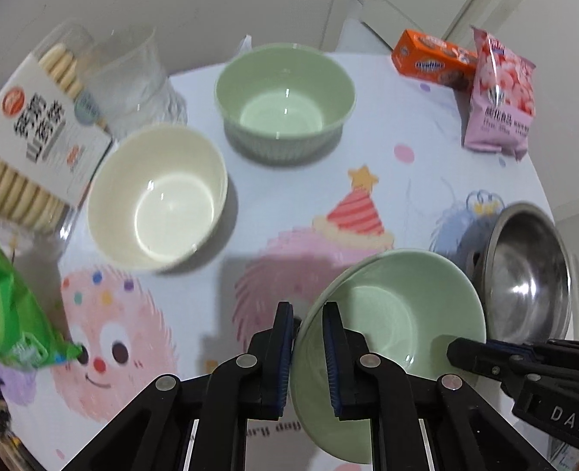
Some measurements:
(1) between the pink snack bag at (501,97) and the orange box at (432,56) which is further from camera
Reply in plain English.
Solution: Between the pink snack bag at (501,97) and the orange box at (432,56), the one lying at greater depth is the orange box.
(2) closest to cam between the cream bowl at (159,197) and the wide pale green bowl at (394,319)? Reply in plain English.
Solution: Comparing the cream bowl at (159,197) and the wide pale green bowl at (394,319), the smaller distance from the camera belongs to the wide pale green bowl.
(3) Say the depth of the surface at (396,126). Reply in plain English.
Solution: Looking through the camera, the surface at (396,126) is about 268 mm away.
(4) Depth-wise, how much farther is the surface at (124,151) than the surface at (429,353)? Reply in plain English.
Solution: Compared with the surface at (429,353), the surface at (124,151) is farther from the lens by 26 mm.
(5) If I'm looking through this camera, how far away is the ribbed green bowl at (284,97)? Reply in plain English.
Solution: The picture puts the ribbed green bowl at (284,97) at a depth of 260 mm.
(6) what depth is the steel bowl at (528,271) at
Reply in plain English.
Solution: Along the camera's viewing axis, the steel bowl at (528,271) is 228 mm out.
